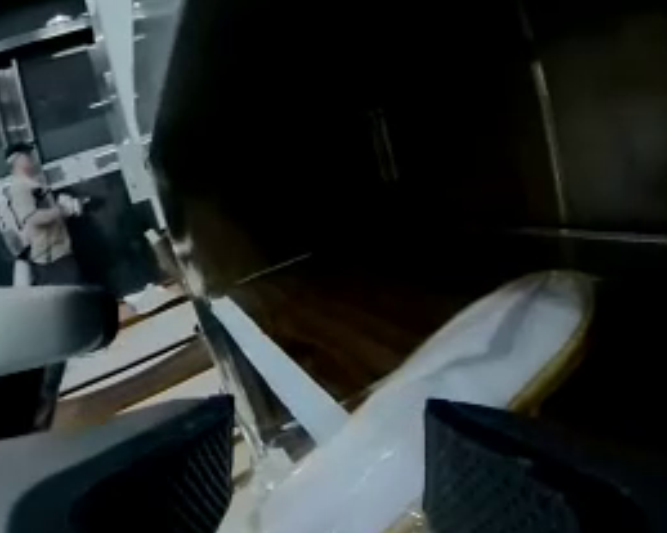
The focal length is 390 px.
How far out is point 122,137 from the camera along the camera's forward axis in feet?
10.224

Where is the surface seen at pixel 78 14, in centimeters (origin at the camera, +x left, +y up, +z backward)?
(233.8, 222.7, -267.8)

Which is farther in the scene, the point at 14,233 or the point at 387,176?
the point at 14,233

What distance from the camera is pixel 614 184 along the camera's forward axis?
38.3 centimetres

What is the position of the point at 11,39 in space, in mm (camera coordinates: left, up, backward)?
(2837, 1889, -2430)

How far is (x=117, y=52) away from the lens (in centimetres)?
283.7

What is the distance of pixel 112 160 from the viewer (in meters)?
3.183

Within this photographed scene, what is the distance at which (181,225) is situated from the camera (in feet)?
1.979

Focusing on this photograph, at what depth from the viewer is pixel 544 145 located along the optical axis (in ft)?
1.458

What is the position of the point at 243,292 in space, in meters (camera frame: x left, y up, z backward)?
(0.137, -0.041, -0.585)

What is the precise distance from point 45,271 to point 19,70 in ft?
6.084

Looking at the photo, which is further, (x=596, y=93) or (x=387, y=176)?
(x=387, y=176)

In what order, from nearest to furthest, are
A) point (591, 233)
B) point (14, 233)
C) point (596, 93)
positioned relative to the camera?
point (596, 93), point (591, 233), point (14, 233)

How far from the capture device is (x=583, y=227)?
0.440 m

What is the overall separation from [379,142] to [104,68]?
135.01 inches

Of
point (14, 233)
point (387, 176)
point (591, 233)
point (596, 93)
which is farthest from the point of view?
point (14, 233)

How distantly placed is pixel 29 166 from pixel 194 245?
3410mm

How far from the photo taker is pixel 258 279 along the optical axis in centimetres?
64.2

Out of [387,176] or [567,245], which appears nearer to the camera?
[567,245]

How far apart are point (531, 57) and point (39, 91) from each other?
12.958ft

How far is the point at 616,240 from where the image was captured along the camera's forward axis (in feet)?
1.322

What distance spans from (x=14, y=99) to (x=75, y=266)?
5.373 ft

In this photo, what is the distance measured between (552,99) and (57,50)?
402.9 centimetres
